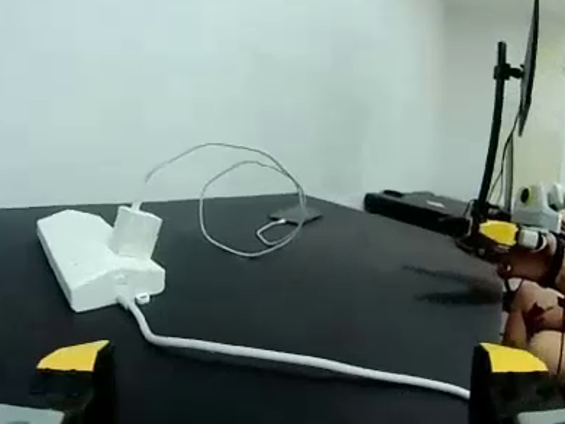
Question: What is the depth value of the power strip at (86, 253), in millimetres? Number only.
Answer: 254

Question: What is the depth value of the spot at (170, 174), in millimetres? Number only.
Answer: 683

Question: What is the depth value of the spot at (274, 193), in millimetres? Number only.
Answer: 973

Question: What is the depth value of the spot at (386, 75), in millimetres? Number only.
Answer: 1306

